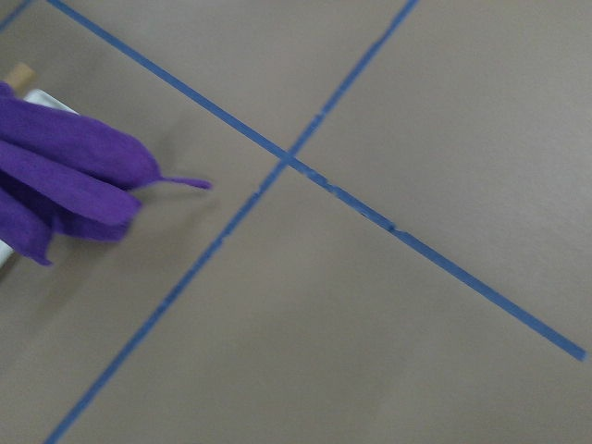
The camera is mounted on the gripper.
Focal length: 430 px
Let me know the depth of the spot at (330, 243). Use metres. 0.411 m
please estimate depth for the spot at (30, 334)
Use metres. 0.413 m
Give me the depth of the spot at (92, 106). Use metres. 0.479 m
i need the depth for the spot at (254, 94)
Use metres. 0.464 m
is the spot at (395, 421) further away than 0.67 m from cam no
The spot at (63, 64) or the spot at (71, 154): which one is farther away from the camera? the spot at (63, 64)
